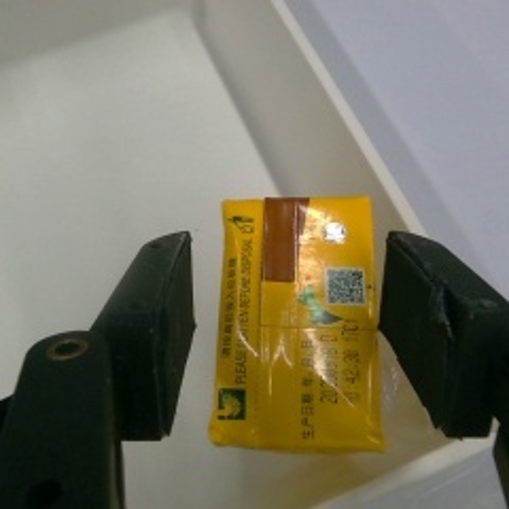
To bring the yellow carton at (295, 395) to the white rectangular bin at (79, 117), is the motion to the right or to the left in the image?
left
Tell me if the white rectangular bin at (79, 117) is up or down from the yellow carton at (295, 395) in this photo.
up
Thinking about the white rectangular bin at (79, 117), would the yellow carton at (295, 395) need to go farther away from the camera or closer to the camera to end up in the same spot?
farther
